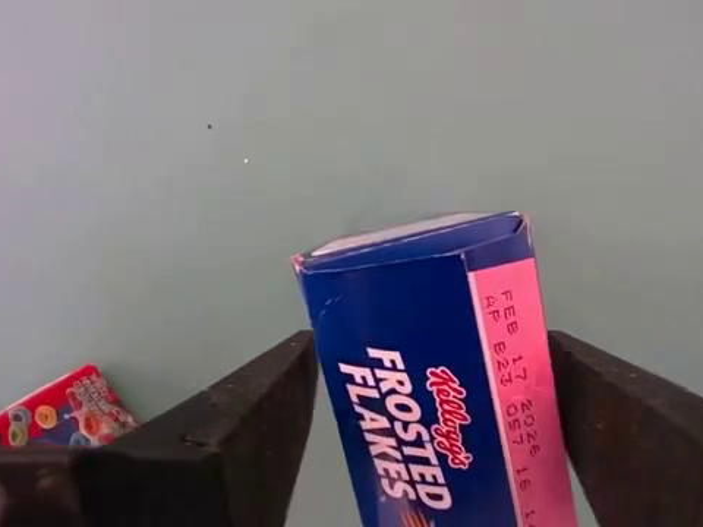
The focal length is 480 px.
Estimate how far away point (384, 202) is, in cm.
20.3
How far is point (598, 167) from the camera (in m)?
0.20
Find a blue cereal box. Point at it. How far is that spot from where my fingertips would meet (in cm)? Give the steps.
Where the fingertips would meet: pixel (432, 351), depth ≈ 11.0 cm
Blue cereal box: pixel (421, 290), depth ≈ 8.2 cm
Ahead = object depth - fingertip depth = 8.2 - 11.0 = -2.8 cm
Right of the fingertips ≈ -0.4 cm
Down from the fingertips ≈ -1.5 cm
Straight-line distance = √(ahead² + right² + down²) = √((-2.8)² + (-0.4)² + (-1.5)²) = 3.2 cm
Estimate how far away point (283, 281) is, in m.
0.20
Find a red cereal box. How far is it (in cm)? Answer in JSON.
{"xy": [72, 415], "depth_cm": 18.4}
